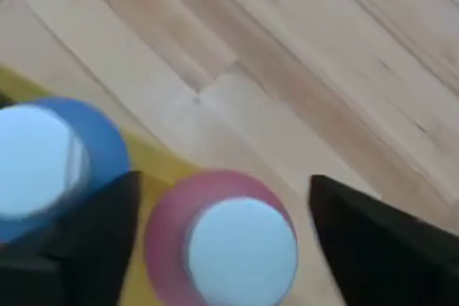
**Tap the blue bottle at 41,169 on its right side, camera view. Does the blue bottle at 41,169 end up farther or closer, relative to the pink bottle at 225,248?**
Farther.

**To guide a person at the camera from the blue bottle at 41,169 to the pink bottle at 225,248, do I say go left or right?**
Right.

